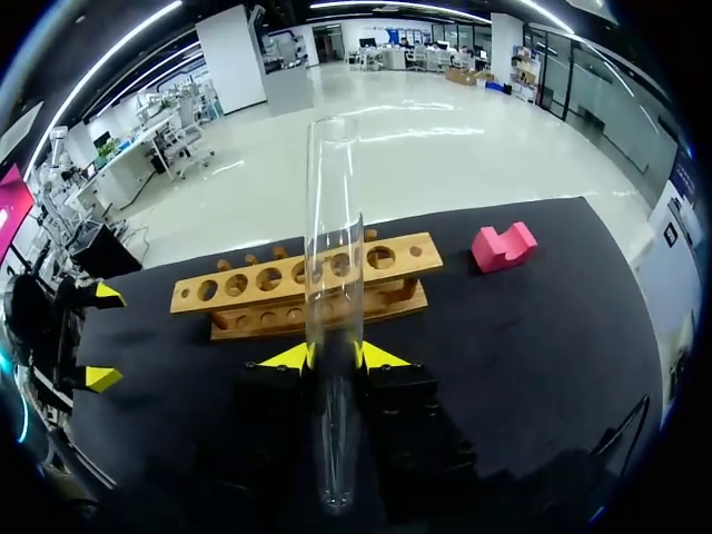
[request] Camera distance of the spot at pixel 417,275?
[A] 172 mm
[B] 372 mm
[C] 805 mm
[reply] A
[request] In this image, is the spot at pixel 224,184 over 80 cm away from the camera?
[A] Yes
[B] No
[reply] A
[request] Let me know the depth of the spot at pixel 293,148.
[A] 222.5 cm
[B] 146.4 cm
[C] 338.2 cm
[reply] A
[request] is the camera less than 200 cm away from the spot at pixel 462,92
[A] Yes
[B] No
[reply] B
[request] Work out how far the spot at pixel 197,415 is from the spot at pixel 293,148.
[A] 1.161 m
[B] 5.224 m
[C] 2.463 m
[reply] C
